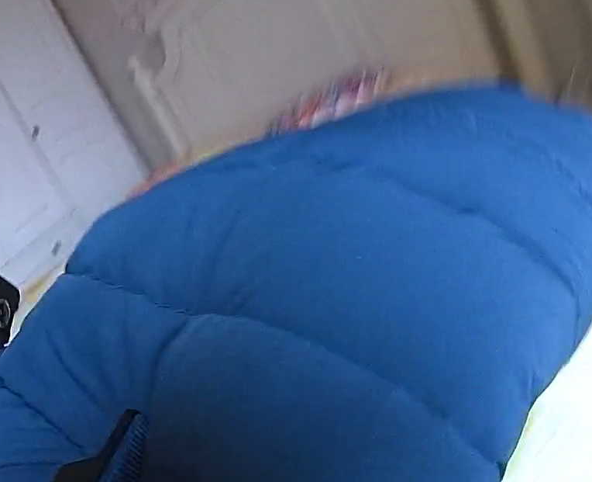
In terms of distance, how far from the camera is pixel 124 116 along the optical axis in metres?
2.097

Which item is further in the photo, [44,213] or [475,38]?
[44,213]

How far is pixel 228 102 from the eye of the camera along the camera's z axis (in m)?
1.612

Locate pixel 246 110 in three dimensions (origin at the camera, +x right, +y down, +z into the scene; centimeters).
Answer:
(-16.0, -44.2, 157.7)

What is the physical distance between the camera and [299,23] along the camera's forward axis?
4.185 feet

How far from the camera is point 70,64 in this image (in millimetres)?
2031

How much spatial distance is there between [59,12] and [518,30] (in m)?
2.003

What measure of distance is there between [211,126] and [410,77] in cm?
81.1

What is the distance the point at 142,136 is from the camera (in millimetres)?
2091

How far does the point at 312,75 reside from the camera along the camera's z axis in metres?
1.354

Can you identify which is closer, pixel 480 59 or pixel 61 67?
pixel 480 59

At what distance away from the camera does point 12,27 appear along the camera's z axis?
71.93 inches

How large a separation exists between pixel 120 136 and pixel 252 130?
0.929 m

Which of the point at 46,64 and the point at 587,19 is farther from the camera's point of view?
the point at 46,64

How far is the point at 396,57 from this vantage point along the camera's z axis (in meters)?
1.172

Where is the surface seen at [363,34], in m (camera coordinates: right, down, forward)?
(0.183, -0.551, 1.188)

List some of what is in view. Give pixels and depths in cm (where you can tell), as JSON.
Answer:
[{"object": "jacket", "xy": [335, 337]}, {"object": "white headboard", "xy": [312, 26], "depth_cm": 126.0}]

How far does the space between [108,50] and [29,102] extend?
17.26 inches
